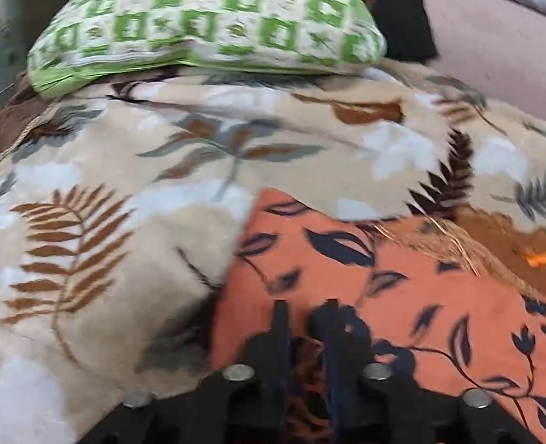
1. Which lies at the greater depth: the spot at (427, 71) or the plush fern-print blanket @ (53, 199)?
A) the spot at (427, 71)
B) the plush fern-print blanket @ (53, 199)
A
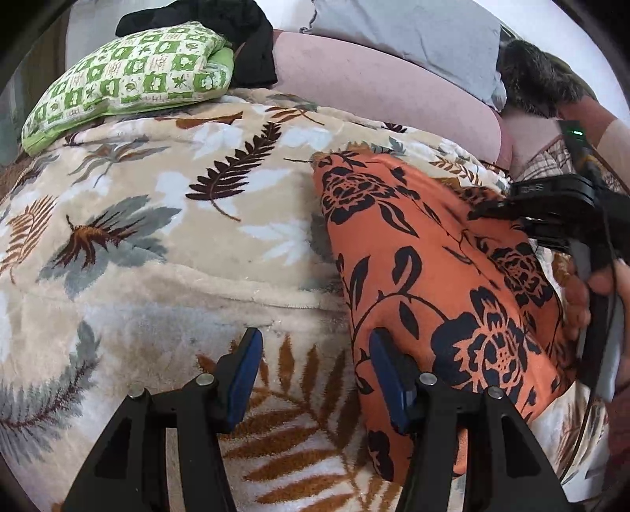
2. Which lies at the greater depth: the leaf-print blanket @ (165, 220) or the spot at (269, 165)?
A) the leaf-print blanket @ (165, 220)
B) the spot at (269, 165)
B
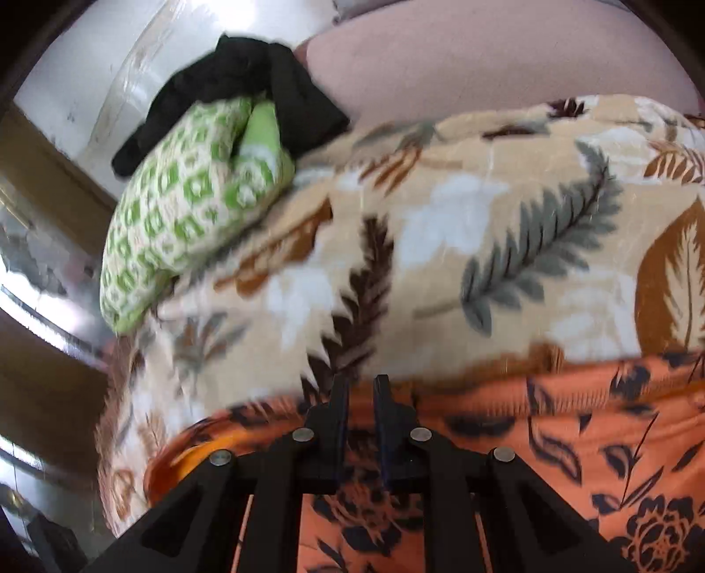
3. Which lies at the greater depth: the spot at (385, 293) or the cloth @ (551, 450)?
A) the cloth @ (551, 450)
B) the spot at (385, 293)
B
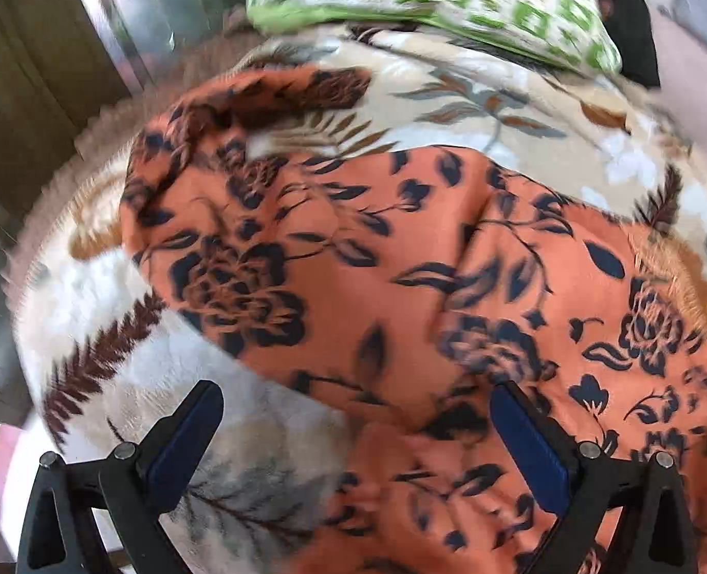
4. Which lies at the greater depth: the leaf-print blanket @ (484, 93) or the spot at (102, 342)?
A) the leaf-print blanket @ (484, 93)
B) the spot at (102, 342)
A
